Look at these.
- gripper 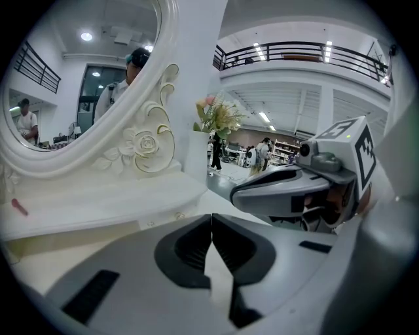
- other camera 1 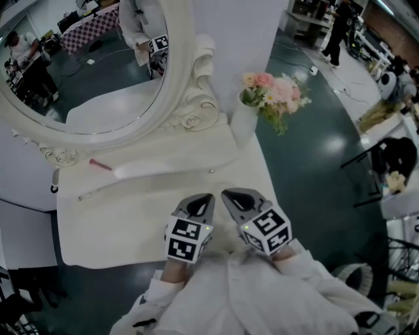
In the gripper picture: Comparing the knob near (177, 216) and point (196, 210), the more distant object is point (196, 210).
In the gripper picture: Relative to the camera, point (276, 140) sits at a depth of 421.3cm.
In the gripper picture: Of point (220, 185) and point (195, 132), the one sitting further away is point (220, 185).
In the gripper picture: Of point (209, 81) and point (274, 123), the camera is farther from point (274, 123).
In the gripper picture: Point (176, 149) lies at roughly 33.5cm from the camera.
